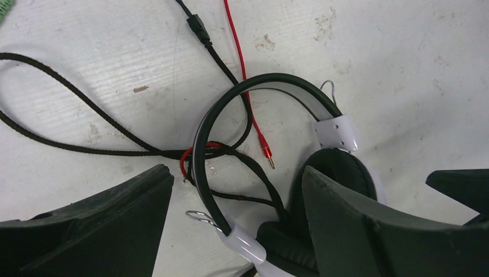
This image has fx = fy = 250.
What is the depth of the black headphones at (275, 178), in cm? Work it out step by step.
Physical size ≈ 15.1 cm
Endpoints: (221, 239), (338, 110)
Apparent size = √((338 - 221)² + (239 - 110)²) = 174 px
Depth = focal length × physical size / apparent size = 250 × 15.1 / 174 = 21.7 cm
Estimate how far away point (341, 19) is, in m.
0.261
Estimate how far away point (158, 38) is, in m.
0.210
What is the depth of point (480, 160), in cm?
37.7
